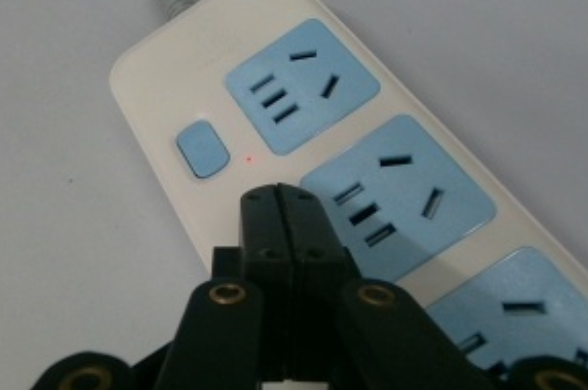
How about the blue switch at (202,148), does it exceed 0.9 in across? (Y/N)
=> N.
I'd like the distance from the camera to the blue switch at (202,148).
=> About 12.8 cm.
